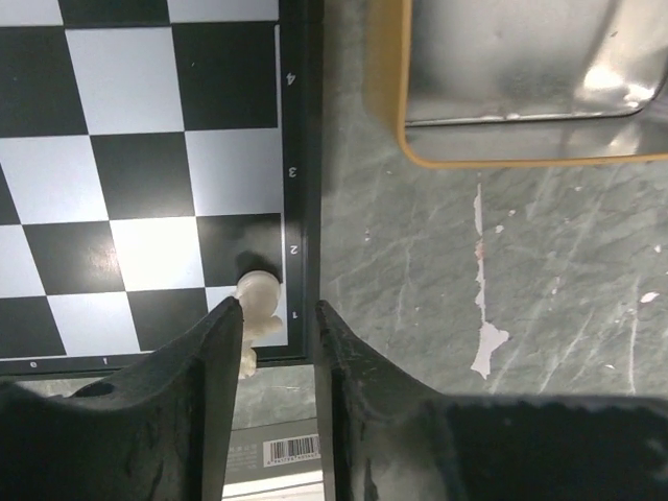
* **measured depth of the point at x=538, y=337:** 24.0cm
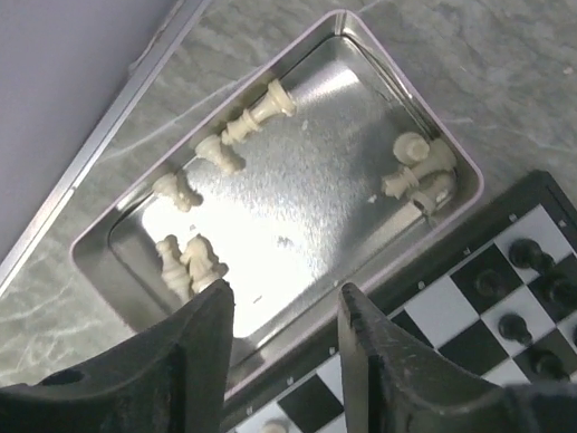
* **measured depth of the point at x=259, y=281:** 29.4cm
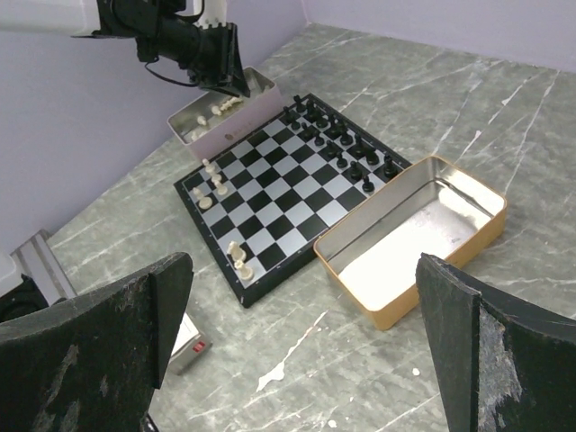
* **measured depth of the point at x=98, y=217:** 70.5cm
